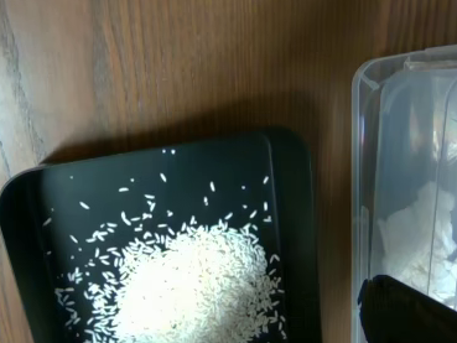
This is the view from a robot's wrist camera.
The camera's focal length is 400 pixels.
Along the approach axis only, how far from the fingertips to the black tray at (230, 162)? Answer: 179 mm.
Would lining up on the black tray mean heading right? Write 1 for yes and 0 for no. Answer: 1
